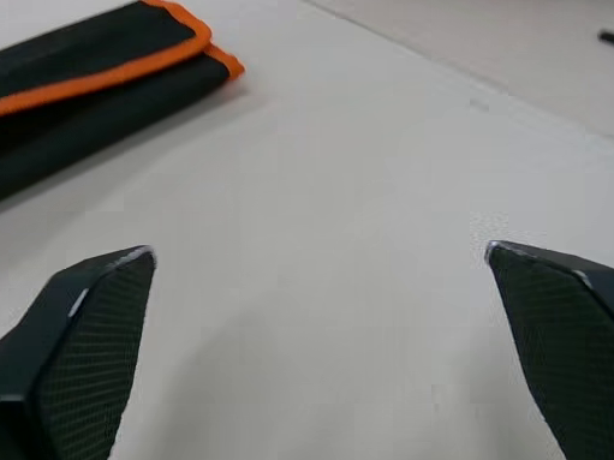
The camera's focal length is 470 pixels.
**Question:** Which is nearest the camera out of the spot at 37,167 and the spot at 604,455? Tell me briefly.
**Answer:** the spot at 604,455

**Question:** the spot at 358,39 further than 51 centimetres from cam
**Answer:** No

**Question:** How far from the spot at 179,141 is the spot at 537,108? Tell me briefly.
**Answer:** roughly 16.2 centimetres

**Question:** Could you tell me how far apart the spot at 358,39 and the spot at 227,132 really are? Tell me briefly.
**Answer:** Straight line: 10.6 centimetres.

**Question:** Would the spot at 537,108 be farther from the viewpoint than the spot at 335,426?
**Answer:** Yes

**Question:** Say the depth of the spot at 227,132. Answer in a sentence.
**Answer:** Its depth is about 19.8 centimetres.

